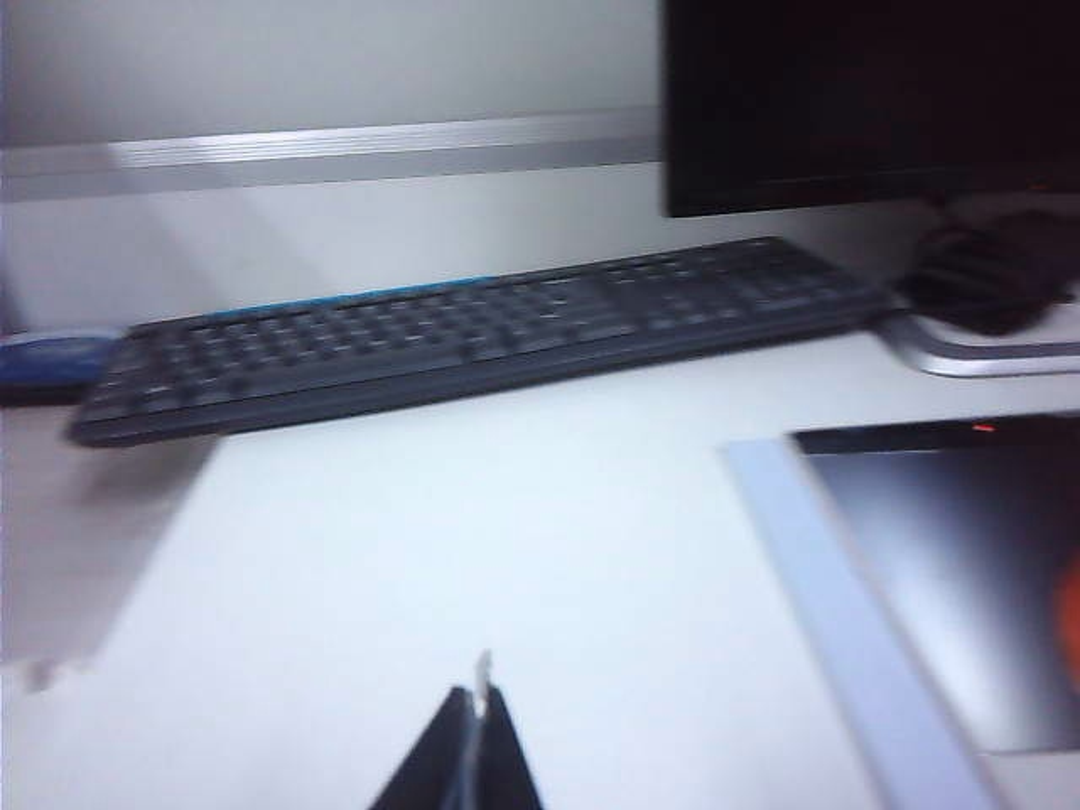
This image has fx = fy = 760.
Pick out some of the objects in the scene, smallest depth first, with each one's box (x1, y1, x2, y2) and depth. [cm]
black tablet: [795, 413, 1080, 753]; 28.2 cm
black monitor: [665, 0, 1080, 216]; 37.1 cm
black keyboard: [69, 238, 889, 446]; 39.5 cm

